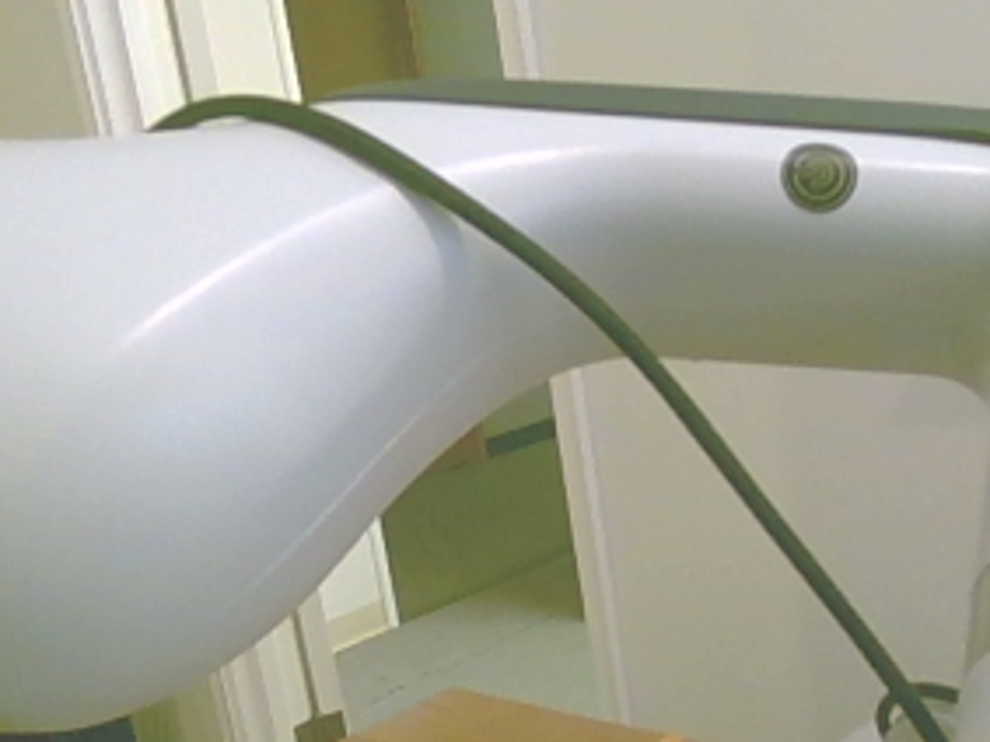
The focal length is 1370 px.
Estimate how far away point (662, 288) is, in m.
0.28
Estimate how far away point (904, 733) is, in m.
0.36
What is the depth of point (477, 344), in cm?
27.3
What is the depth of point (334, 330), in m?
0.24
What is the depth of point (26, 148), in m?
0.24
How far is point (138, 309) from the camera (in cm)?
22.0
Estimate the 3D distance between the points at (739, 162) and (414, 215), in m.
0.06
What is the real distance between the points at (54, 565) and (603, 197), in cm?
12.0
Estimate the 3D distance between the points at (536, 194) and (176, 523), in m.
0.09
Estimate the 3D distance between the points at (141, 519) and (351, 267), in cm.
5.7
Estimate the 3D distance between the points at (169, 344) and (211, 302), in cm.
1.0
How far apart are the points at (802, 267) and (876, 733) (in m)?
0.16
